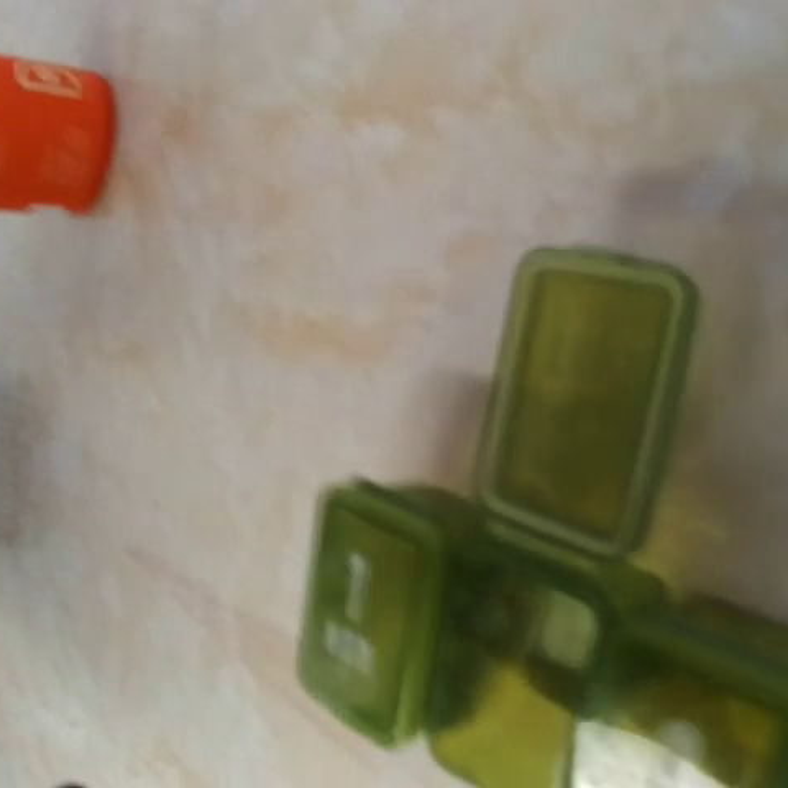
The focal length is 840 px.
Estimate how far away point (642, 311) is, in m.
0.110
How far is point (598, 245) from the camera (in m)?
0.133
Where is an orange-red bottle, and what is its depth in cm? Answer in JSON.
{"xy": [33, 123], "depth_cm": 24.0}
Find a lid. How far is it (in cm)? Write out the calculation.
Position in the image: (601, 320)
Endpoints: (554, 537), (615, 255)
Apparent size = sqrt((615 - 554)**2 + (537 - 255)**2) = 289 px
Actual size ~ 4.0 cm
Depth = focal length * actual size / apparent size = 840 * 4.0 / 289 = 11.6 cm
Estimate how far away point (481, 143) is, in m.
0.150
